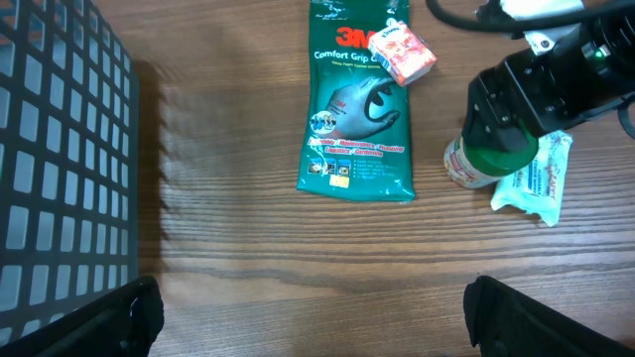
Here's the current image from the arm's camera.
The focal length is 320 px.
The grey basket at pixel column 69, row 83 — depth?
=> 26.5 centimeters.
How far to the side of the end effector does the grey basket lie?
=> 20.6 centimeters left.
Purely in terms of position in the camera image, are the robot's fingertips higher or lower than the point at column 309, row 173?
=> Lower.
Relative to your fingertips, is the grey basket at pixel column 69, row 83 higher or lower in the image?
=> Higher.
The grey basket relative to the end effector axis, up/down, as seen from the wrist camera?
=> 2.7 centimeters up.
